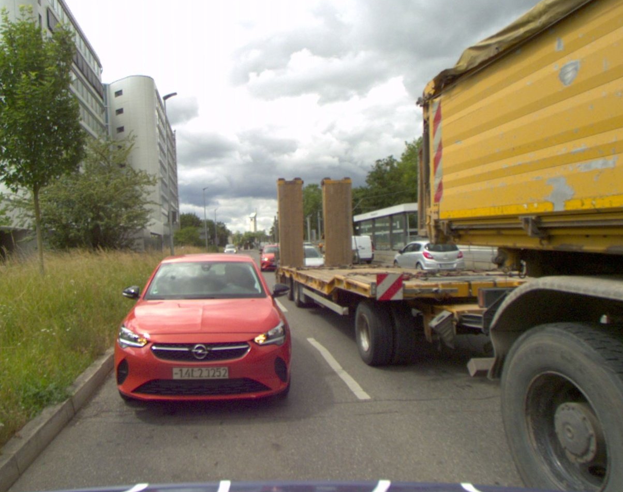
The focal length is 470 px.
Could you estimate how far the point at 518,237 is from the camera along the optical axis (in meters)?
2.73

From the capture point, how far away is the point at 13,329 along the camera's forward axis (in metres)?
5.71

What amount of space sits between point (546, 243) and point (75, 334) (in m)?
5.75

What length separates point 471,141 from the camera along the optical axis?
315 centimetres

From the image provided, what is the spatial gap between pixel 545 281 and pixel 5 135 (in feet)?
35.3

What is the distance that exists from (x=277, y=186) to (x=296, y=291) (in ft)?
13.6

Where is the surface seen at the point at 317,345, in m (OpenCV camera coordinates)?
(0.04, 1.60, 7.71)

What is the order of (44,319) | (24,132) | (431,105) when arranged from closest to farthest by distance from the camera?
(431,105)
(44,319)
(24,132)

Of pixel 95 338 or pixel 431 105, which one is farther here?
pixel 95 338

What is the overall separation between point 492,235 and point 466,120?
0.78m

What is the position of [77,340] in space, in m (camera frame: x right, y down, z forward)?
(-3.29, 1.33, 6.13)

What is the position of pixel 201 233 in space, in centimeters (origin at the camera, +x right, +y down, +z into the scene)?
(-1246, -140, 5072)

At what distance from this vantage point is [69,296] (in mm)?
7252

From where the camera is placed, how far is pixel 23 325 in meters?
5.60

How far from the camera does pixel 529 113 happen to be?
2.56 metres

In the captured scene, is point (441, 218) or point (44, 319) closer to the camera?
point (441, 218)

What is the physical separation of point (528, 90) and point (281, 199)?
1203 cm

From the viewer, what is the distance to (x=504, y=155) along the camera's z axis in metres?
2.79

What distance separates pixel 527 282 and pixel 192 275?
370 cm

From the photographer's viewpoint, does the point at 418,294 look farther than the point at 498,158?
Yes

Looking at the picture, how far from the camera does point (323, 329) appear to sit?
9.15 m

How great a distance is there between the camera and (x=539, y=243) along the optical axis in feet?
8.17

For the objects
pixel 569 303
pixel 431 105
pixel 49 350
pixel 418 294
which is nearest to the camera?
pixel 569 303
